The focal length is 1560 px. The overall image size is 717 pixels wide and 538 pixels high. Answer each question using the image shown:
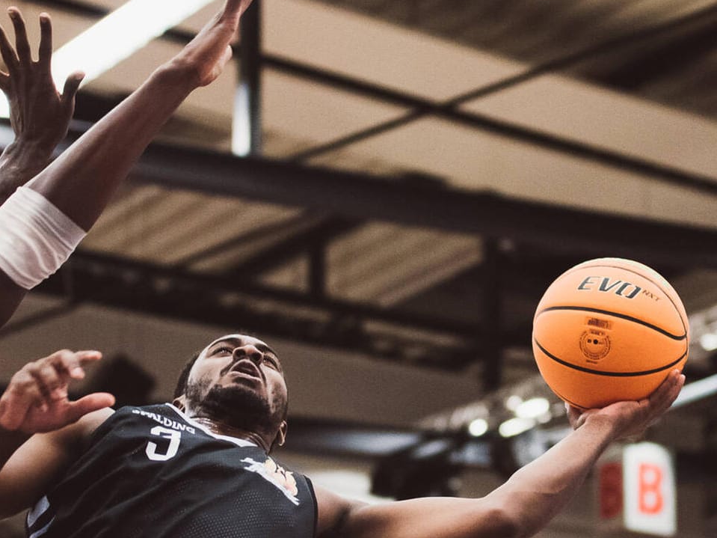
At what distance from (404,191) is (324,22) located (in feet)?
6.27

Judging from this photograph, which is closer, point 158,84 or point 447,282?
point 158,84

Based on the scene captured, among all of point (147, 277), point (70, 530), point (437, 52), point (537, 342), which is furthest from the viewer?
point (147, 277)

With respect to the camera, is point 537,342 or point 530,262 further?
point 530,262

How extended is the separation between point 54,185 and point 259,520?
912 millimetres

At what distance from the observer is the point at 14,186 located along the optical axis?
3281 millimetres

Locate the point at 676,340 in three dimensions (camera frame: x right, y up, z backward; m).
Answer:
(0.72, -0.16, -3.55)

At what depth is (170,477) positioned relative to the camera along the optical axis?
313 centimetres

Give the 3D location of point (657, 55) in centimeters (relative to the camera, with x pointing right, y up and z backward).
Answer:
(180, 128, -949)

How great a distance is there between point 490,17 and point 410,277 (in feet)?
13.2

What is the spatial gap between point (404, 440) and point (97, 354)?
7.53 metres

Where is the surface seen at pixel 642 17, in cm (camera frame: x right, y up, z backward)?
(163, 144, -905)

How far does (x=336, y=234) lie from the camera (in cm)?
1194

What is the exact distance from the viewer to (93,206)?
262cm

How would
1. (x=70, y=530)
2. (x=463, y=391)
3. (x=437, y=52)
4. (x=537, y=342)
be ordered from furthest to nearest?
(x=463, y=391) > (x=437, y=52) > (x=537, y=342) > (x=70, y=530)

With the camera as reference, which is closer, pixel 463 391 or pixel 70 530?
pixel 70 530

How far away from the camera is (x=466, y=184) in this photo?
10.5 m

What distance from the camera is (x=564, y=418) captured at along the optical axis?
10.5 meters

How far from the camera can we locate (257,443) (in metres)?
3.52

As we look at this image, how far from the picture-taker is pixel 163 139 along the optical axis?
677 centimetres

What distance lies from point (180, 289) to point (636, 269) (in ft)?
29.1

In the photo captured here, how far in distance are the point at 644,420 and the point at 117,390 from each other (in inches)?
242

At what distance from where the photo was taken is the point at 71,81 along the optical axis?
3002mm
